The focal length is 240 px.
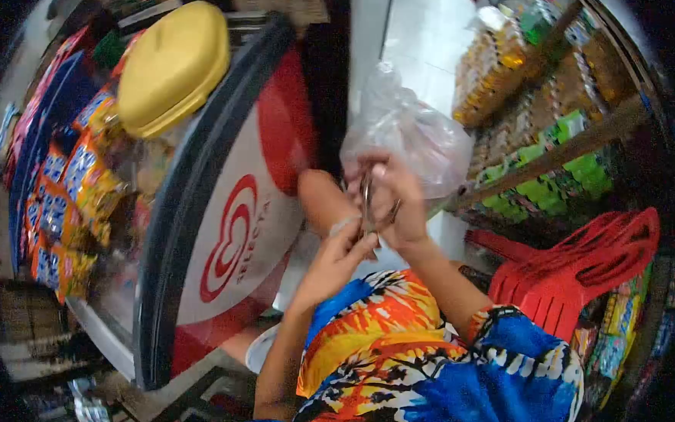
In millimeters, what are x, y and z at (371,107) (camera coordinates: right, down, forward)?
(74, -221, 464)

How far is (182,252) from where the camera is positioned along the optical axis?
0.245 m

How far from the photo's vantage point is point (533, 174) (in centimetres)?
48.0

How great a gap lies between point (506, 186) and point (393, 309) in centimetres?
58.1

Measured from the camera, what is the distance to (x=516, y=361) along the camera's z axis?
12.2 cm

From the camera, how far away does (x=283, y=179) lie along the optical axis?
599 millimetres

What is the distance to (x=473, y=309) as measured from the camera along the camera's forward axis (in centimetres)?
28.2

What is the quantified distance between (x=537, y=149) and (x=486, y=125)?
0.522m

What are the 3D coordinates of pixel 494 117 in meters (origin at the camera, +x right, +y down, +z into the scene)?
(0.720, -0.428, 0.839)

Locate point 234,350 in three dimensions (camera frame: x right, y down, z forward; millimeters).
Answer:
(-360, 494, 667)

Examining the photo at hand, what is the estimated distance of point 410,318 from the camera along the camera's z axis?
1.141 ft

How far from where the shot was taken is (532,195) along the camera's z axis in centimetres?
53.5

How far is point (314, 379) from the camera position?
1.145ft

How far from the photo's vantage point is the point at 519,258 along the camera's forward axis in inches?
22.75
